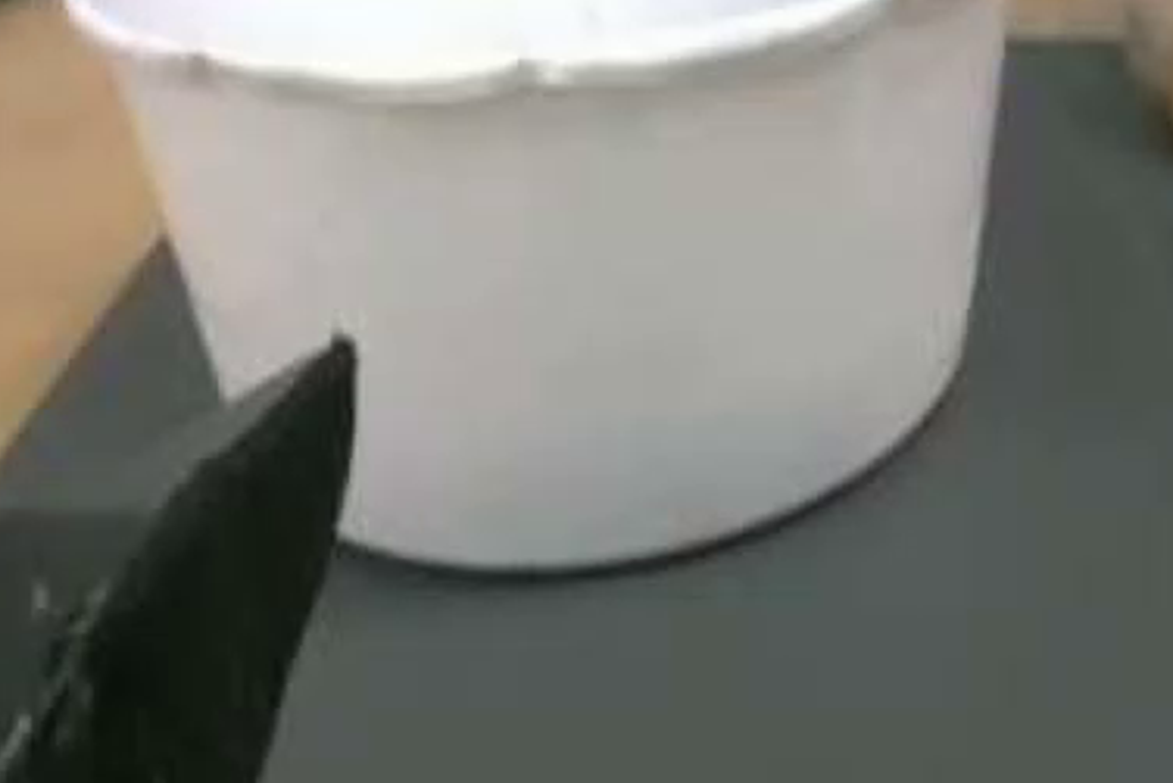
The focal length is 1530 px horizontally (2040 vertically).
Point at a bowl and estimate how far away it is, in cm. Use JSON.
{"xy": [569, 188], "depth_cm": 28.8}
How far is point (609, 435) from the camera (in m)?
0.319
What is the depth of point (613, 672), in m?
0.307
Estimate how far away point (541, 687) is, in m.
0.305
